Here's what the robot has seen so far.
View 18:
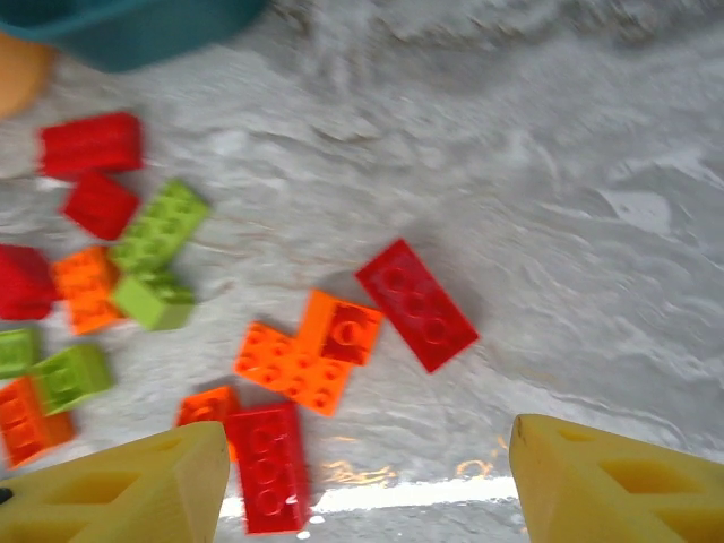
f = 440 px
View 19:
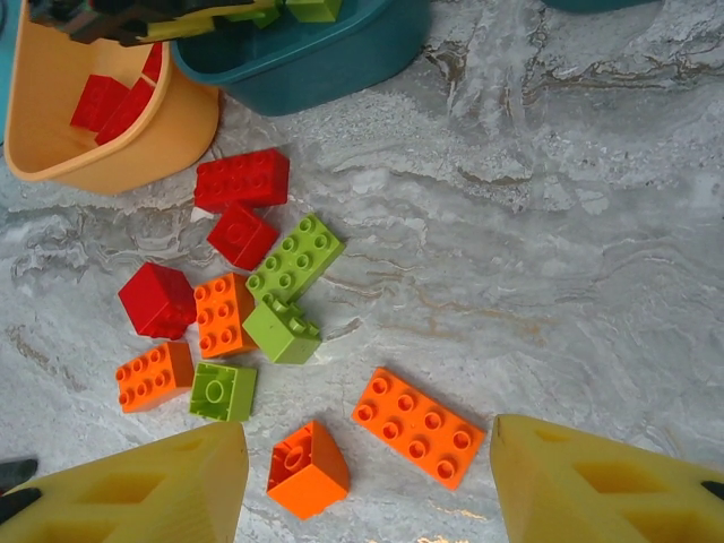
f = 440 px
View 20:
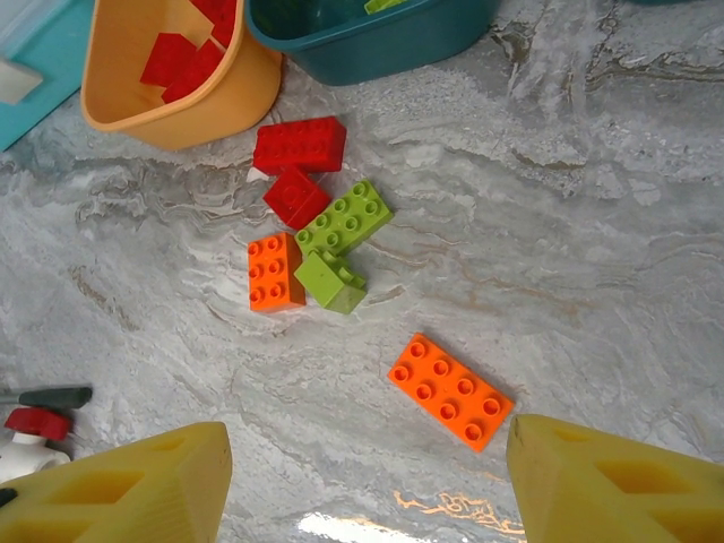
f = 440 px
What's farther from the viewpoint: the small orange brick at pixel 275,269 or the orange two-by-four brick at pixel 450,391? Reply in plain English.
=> Measured from the camera, the farther of the small orange brick at pixel 275,269 and the orange two-by-four brick at pixel 450,391 is the small orange brick.
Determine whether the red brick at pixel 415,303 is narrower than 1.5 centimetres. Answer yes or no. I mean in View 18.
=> No
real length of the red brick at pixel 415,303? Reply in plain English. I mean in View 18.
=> In real life, the red brick at pixel 415,303 is about 6.3 centimetres long.
